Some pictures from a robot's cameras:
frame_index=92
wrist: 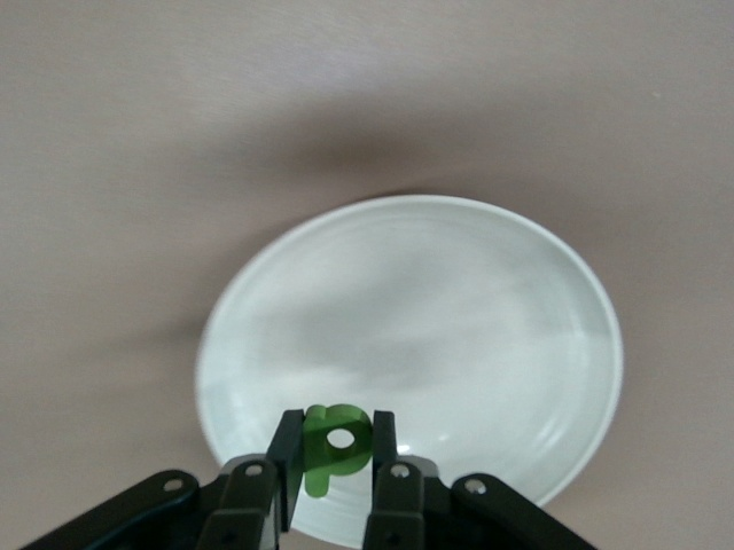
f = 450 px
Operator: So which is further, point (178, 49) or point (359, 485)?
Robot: Point (359, 485)
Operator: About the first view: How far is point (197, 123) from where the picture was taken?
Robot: 0.186 m
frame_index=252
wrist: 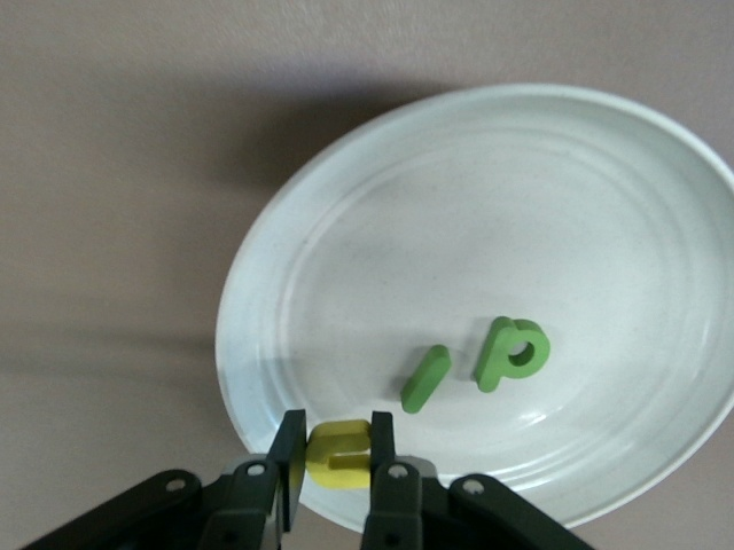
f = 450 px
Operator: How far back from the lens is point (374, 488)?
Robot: 0.111 m
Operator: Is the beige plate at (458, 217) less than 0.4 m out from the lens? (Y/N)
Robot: Y
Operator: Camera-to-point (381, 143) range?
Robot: 0.136 m
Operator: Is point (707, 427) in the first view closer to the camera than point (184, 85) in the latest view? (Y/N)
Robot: N
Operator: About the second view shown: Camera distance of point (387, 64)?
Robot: 0.144 m
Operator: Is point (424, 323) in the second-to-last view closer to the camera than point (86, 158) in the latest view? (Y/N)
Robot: N
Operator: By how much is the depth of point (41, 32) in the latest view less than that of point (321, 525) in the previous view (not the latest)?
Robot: 0.101 m
